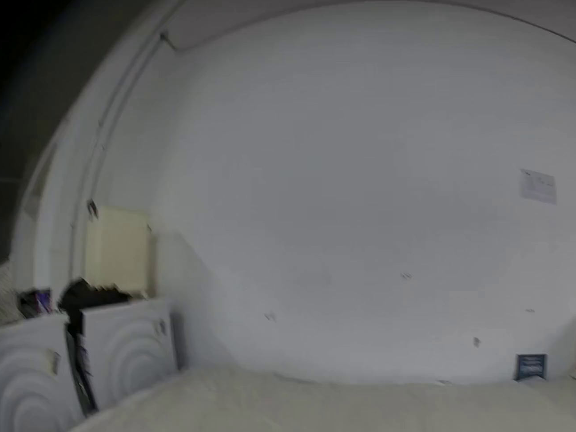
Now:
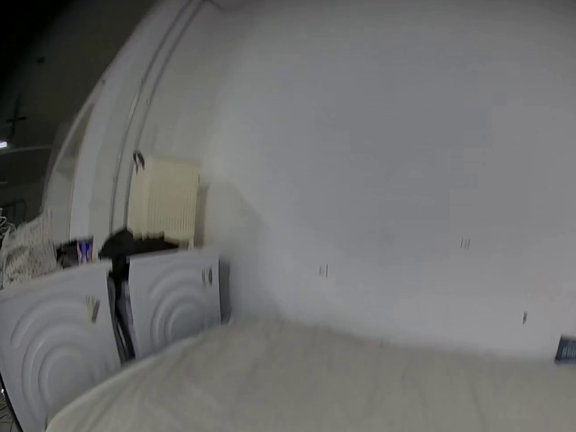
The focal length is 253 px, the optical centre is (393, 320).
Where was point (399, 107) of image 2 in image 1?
[334, 146]
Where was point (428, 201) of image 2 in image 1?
[365, 237]
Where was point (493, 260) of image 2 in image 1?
[436, 289]
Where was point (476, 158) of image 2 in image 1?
[410, 189]
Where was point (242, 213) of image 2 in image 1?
[191, 263]
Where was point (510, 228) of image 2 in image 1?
[450, 255]
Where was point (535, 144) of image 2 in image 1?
[469, 167]
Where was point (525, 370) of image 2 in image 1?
[481, 395]
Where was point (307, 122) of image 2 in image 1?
[248, 167]
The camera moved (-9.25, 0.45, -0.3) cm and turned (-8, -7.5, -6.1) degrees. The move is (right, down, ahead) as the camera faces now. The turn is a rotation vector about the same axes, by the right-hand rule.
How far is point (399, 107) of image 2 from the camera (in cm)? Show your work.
Same point in image 1: (334, 146)
Lens distortion: too large to triangulate
Estimated depth ~ 91.9 cm
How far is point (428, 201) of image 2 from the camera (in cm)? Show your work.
Same point in image 1: (365, 237)
Lens distortion: too large to triangulate
Estimated depth ~ 103.5 cm
